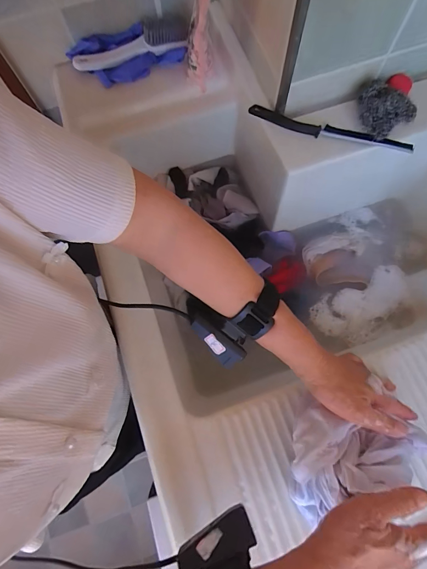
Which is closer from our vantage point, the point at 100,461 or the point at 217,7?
the point at 100,461

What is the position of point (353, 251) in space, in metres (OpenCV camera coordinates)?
(0.239, -0.057, 0.550)

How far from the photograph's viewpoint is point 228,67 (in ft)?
1.578

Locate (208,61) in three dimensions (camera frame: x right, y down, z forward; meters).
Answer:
(-0.007, -0.320, 0.461)

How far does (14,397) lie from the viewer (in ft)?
0.695

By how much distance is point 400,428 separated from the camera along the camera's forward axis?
0.319m

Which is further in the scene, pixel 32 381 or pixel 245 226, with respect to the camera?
pixel 245 226

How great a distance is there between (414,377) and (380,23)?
0.433 metres

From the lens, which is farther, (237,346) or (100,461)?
(100,461)

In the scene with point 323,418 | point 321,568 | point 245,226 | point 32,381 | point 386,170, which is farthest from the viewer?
point 245,226

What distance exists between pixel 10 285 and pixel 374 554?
34.5 cm

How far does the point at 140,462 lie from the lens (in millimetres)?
1069

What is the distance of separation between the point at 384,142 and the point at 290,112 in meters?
0.130

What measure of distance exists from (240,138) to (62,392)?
0.472 m

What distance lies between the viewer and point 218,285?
0.302 meters

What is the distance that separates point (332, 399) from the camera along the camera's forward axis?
320 mm

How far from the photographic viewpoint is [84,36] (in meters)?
0.486

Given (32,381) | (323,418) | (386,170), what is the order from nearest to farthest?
1. (32,381)
2. (323,418)
3. (386,170)

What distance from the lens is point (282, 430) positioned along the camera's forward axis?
1.340 feet

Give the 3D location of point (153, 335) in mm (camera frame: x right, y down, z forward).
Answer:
(-78, 66, 418)

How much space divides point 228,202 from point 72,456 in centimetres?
44.9

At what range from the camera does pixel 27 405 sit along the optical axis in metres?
0.221

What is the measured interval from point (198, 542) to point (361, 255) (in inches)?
18.38
